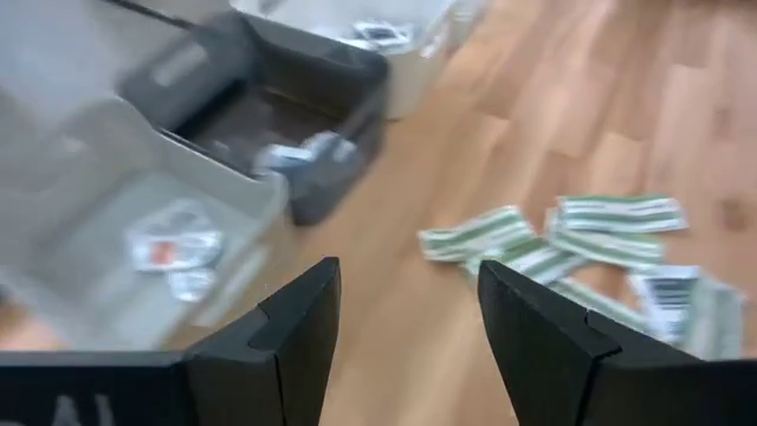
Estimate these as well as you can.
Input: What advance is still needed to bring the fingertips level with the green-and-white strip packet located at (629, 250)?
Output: 16.8 cm
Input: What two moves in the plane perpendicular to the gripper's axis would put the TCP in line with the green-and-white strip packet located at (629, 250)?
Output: Right by 17.9 cm, down by 6.8 cm
